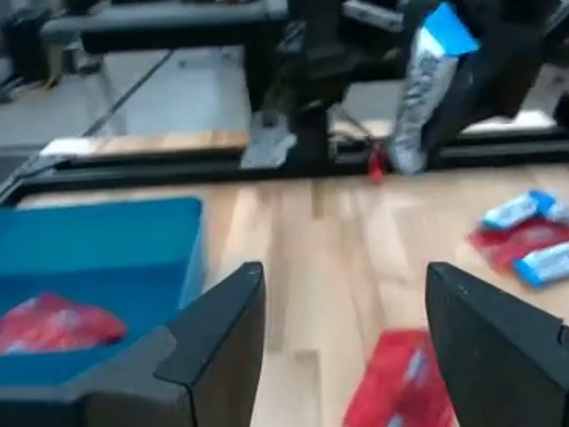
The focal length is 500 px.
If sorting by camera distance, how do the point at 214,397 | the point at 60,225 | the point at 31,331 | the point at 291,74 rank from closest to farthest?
the point at 214,397 < the point at 31,331 < the point at 60,225 < the point at 291,74

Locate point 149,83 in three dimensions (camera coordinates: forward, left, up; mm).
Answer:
(3868, 1053, 1016)

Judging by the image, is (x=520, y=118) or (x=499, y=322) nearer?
(x=499, y=322)

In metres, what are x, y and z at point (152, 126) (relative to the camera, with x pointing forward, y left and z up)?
(3.084, 0.817, 0.542)

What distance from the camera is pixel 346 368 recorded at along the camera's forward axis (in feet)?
1.18

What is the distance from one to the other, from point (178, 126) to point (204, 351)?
3.10 meters

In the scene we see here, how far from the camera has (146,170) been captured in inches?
24.96

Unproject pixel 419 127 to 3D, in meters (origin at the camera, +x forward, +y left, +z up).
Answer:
(0.238, -0.066, 0.042)

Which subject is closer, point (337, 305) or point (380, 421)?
point (380, 421)

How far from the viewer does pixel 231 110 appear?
320.1 cm

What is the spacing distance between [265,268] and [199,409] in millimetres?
406

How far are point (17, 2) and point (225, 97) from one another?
234.1 centimetres

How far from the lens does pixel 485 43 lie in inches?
9.71

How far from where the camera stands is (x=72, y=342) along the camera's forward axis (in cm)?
38.4

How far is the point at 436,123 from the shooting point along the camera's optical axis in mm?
240

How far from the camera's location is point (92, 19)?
0.91m

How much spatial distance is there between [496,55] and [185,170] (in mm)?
445

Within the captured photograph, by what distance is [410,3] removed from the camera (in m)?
0.27

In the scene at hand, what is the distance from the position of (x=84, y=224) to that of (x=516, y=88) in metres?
0.38

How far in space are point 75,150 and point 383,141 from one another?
17.04 inches

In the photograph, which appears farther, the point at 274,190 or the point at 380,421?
the point at 274,190

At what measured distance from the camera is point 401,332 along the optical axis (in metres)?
0.38

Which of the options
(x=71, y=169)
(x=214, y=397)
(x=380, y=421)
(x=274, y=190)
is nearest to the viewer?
(x=214, y=397)
